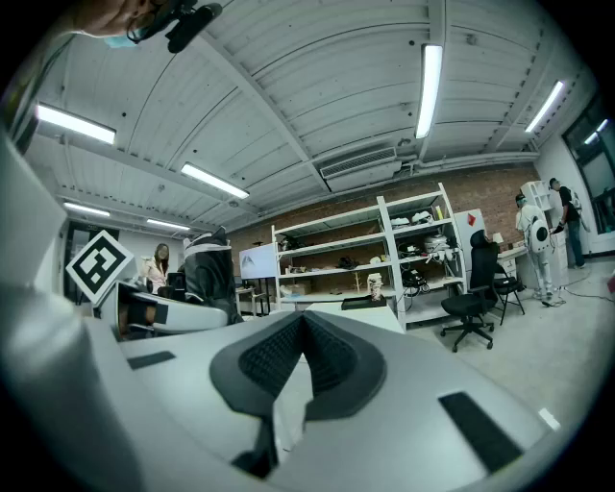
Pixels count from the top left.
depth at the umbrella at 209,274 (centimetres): 17.4
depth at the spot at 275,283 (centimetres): 321.8
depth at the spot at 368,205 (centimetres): 266.1
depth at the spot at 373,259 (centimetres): 199.1
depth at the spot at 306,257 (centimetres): 303.3
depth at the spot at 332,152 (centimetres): 189.1
